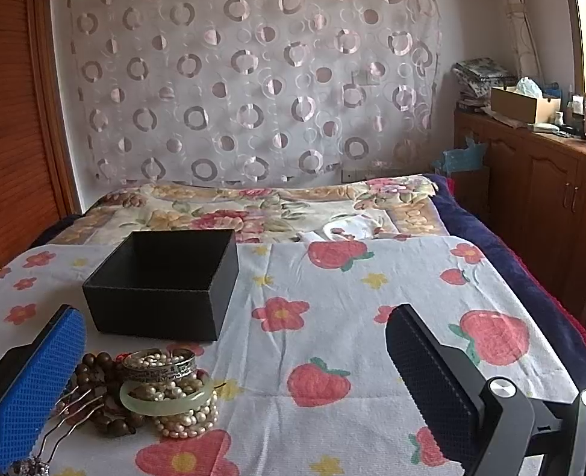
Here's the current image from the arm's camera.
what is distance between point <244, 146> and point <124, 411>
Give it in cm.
It comes to 204.7 centimeters.
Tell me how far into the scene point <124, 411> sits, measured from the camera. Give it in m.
I'd estimate 0.236 meters.
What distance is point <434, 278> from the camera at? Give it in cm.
I'd estimate 40.1 centimeters.
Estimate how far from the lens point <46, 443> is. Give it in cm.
Roughly 20.1 centimeters from the viewpoint.
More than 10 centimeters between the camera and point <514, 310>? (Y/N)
Y
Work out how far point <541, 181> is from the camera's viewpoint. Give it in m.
It's 1.338 meters away.
